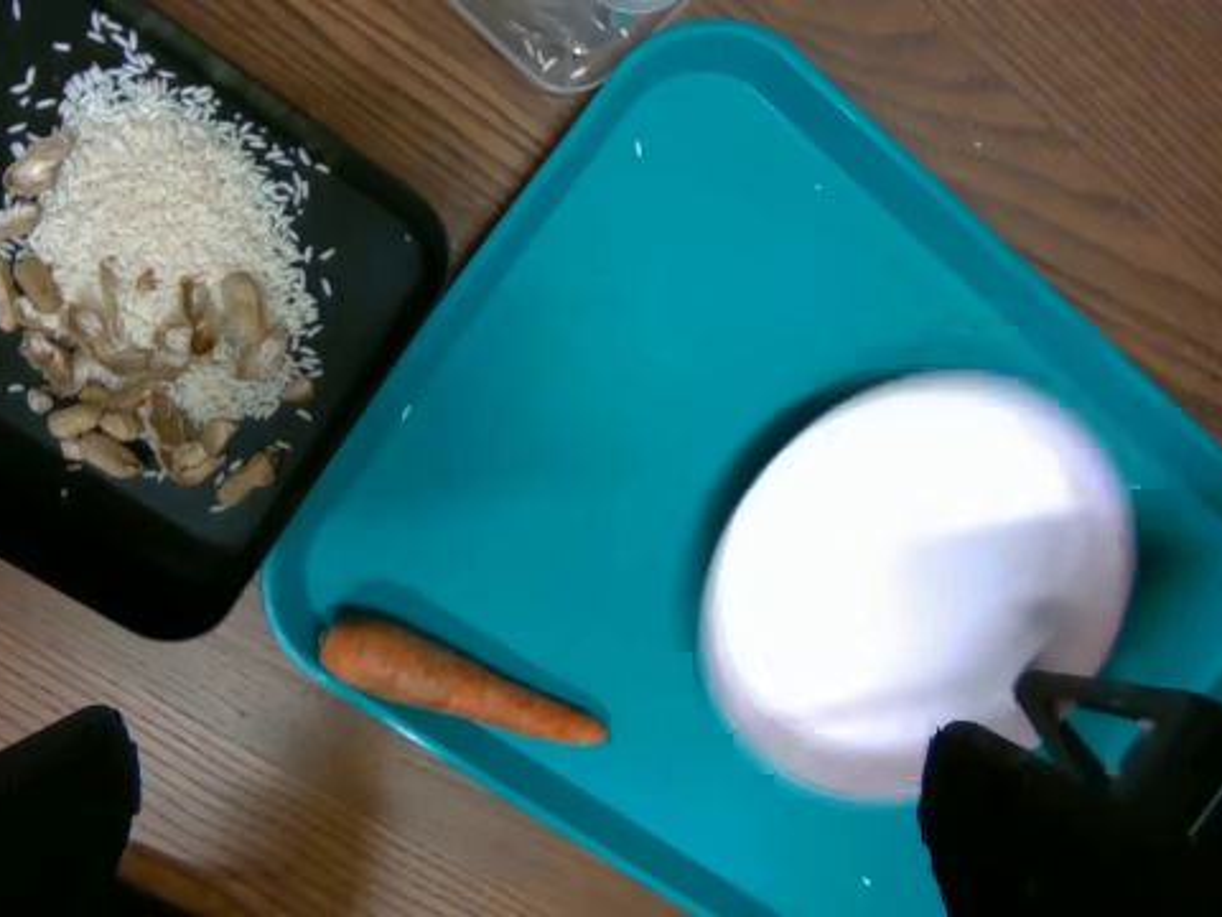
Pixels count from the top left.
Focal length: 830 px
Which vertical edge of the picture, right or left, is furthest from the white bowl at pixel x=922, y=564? left
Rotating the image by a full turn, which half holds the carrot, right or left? left
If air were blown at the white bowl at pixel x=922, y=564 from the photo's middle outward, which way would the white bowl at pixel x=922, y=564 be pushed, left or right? right
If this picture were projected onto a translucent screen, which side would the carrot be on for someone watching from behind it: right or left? right
